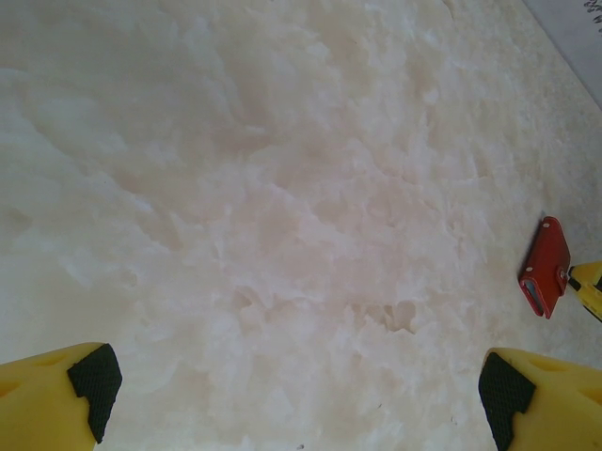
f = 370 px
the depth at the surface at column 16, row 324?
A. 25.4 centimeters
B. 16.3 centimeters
B
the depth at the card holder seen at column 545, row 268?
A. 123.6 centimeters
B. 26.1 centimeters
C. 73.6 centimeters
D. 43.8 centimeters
D
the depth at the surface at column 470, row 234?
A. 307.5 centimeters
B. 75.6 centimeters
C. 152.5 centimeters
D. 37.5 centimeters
D
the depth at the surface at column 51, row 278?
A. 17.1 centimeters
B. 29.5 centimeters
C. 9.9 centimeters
A
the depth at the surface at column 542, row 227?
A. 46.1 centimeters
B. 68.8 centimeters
A
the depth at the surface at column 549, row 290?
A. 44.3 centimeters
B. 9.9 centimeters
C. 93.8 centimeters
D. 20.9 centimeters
A
